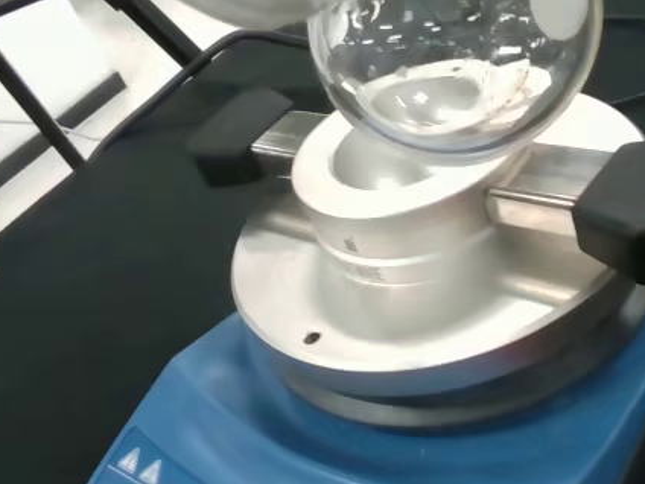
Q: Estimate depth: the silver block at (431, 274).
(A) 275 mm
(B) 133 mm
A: (A)
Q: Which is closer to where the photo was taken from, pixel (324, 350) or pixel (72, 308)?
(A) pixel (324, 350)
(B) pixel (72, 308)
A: (A)
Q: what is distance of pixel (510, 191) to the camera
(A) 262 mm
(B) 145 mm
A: (A)
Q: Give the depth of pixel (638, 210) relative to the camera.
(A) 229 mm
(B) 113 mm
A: (A)
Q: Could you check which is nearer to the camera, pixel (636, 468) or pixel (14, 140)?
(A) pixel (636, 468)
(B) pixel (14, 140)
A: (A)
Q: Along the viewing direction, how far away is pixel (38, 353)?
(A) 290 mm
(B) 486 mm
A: (B)
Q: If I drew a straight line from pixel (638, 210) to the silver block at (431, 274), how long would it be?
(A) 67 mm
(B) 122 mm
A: (A)
